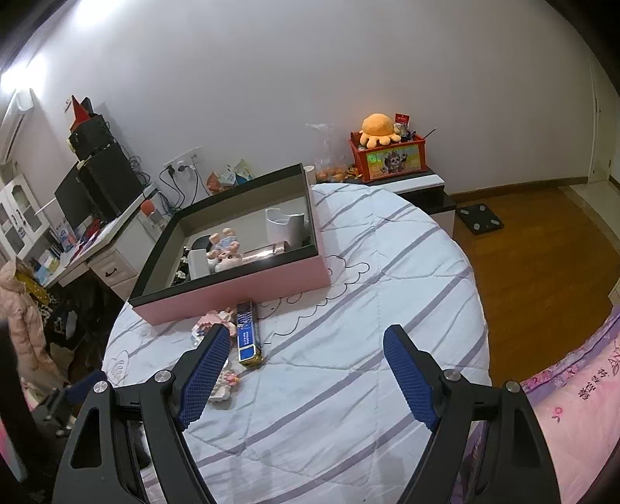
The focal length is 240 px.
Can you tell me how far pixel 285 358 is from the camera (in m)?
0.214

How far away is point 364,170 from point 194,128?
89.3 cm

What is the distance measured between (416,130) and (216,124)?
3.407 ft

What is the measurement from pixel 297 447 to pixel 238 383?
0.087 meters

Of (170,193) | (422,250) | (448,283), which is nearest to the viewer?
(448,283)

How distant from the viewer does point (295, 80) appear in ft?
2.847

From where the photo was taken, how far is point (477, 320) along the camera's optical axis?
0.175m

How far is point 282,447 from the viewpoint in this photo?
151mm

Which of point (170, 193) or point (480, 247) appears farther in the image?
point (170, 193)

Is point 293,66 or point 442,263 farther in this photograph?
point 293,66

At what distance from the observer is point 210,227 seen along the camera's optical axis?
1.466 ft

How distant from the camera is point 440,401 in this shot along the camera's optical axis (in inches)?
2.41

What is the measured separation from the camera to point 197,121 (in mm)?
981

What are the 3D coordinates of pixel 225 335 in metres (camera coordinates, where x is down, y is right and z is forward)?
(0.034, -0.039, 0.109)

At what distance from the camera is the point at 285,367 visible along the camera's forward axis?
20.7 cm

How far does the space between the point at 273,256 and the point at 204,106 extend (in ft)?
3.778

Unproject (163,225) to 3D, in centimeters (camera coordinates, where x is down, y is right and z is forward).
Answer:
(-21.8, -75.9, 111.0)

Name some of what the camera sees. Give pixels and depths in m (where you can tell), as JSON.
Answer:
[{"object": "pink bedspread", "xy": [574, 407]}, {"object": "red toy crate", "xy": [388, 159], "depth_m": 0.936}, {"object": "blue carton", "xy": [248, 335], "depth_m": 0.232}]
